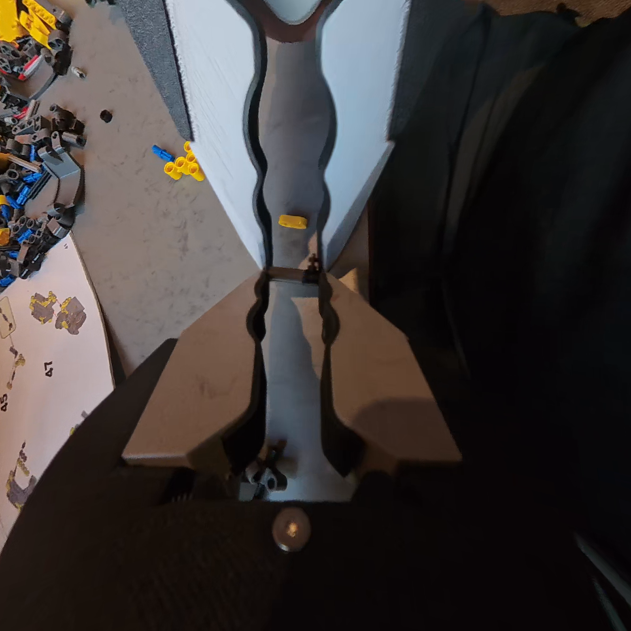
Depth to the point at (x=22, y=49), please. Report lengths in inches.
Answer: 9
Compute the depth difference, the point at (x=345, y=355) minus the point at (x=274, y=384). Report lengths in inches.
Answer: -3
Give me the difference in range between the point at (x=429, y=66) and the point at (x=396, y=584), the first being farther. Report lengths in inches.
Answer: 2
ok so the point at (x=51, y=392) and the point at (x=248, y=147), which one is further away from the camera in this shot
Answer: point at (x=51, y=392)
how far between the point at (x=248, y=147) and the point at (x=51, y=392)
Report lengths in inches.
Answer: 8
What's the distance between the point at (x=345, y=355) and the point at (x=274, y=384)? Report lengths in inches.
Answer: 3
